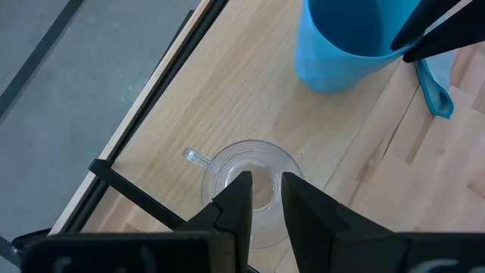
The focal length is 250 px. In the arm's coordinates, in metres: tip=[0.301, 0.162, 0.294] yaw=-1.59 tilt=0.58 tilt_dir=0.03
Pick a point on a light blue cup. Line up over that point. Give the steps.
Light blue cup: at (349, 29)
Going straight down, the gripper lands at: (260, 189)
Error right in the picture ≈ 0.084 m
Error up in the picture ≈ 0.144 m
Picture right, in the arm's axes = (cos(yaw), sin(yaw)) = (cos(-1.59), sin(-1.59)) = (-0.019, -1.000)
Picture up, in the arm's axes = (-sin(yaw), cos(yaw)) = (1.000, -0.019)
Move = error right × picture right + error up × picture up = 0.084 × (-0.019, -1.000) + 0.144 × (1.000, -0.019) = (0.142, -0.087) m
Goal = tip + move = (0.301, 0.162) + (0.142, -0.087) = (0.443, 0.075) m
Distance to move = √(0.142² + (-0.087)²) = 0.167 m
Lined up before the move (within 0.02 m)? 0.167 ≥ 0.02, so no
